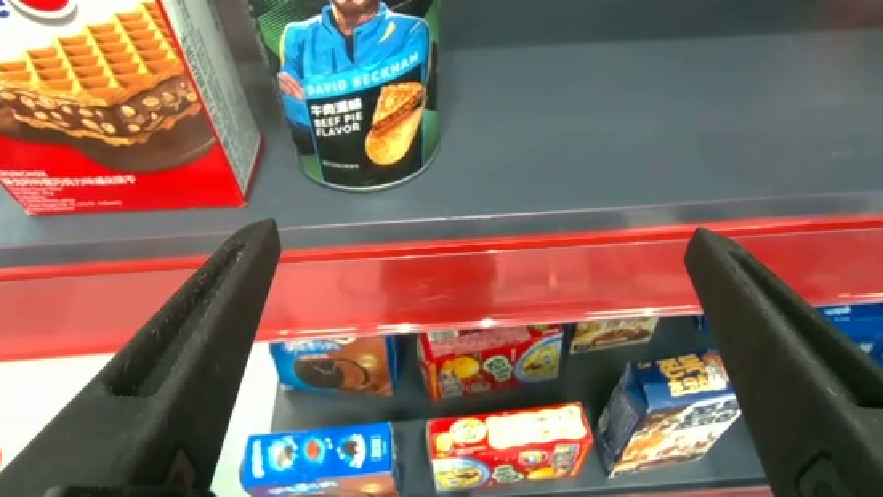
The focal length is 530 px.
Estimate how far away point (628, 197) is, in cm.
21.9
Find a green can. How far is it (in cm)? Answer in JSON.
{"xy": [350, 28], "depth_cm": 17.8}
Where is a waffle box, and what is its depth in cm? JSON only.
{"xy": [85, 95], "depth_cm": 18.2}
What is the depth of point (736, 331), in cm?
10.5
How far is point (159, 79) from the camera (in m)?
0.179
